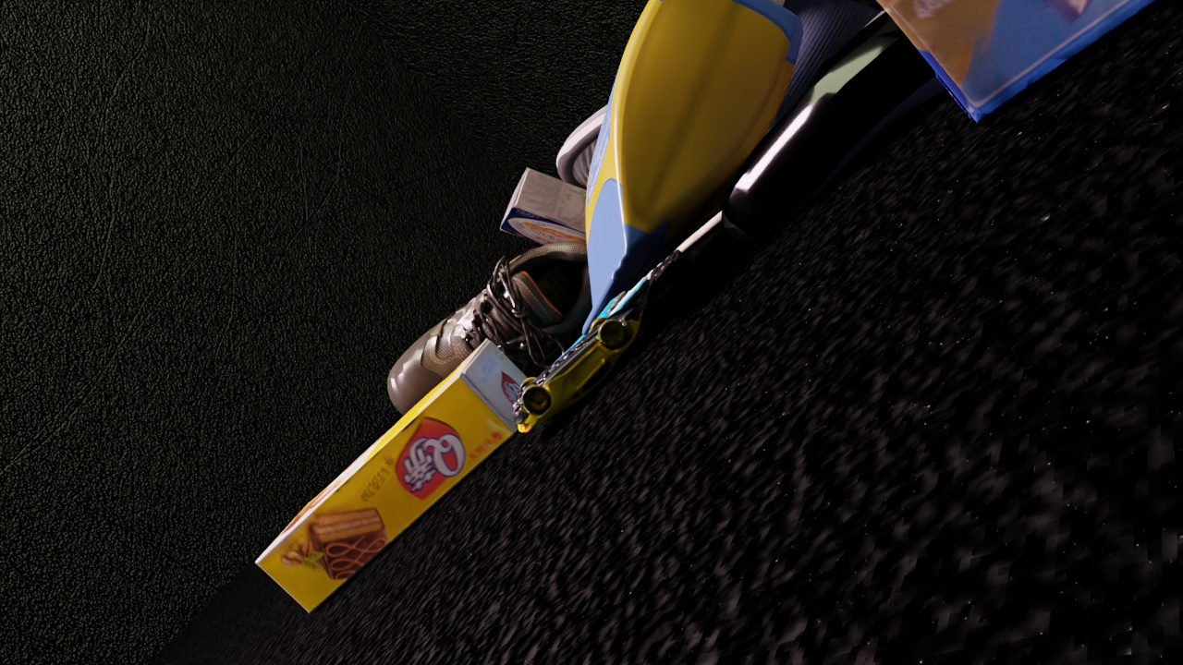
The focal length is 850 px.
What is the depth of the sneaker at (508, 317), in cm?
74.0
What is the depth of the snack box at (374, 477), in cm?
67.8
